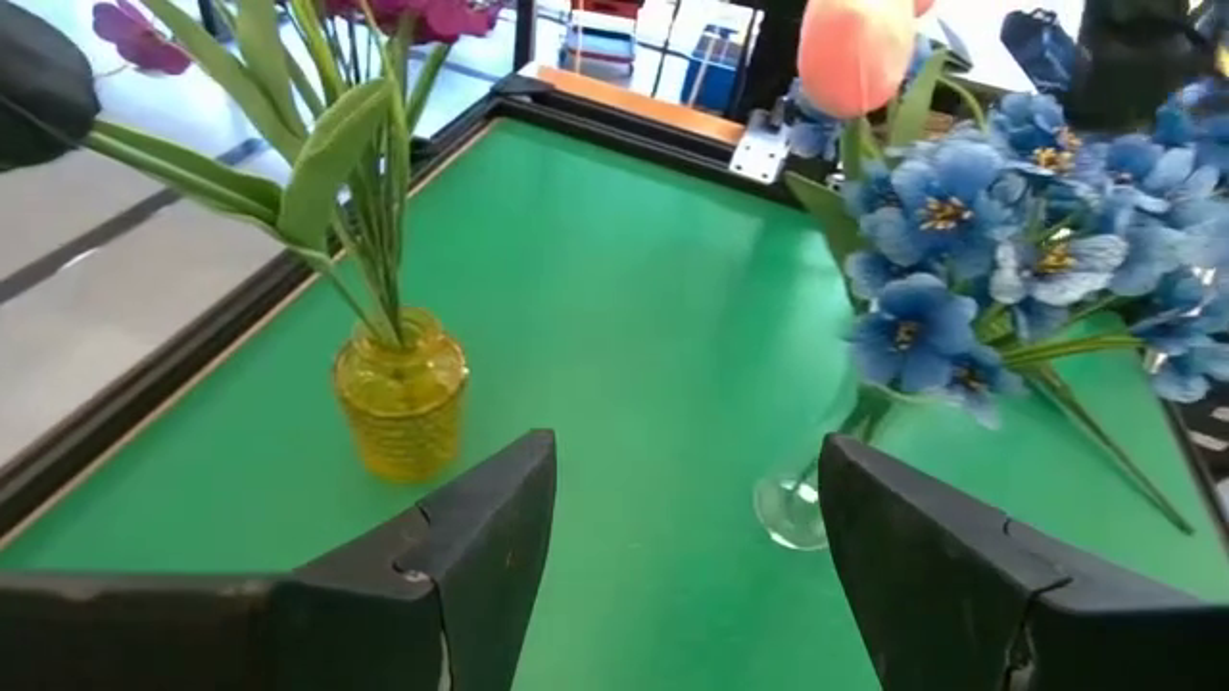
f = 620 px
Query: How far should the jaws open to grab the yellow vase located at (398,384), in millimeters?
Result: From the image, the width of the yellow vase located at (398,384) is estimated at 68 mm.
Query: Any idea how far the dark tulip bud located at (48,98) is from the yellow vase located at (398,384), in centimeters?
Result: Measured in 3D, the distance from the dark tulip bud located at (48,98) to the yellow vase located at (398,384) is 21.8 cm.
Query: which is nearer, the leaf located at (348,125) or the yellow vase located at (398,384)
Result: Of the leaf located at (348,125) and the yellow vase located at (398,384), the shallower in depth is the leaf.
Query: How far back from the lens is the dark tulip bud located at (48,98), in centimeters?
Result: Relative to the camera, the dark tulip bud located at (48,98) sits at a depth of 12.7 cm.
